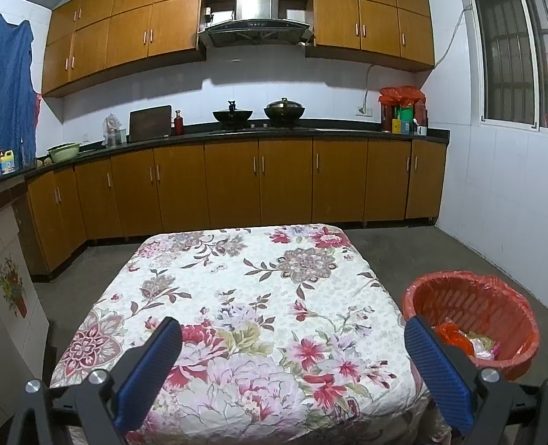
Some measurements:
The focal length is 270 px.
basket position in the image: x=472, y=310
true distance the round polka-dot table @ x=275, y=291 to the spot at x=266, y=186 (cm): Not in frame
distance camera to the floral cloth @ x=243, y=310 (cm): 42
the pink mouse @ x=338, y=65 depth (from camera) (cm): Pink mouse not found
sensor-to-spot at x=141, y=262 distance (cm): 59
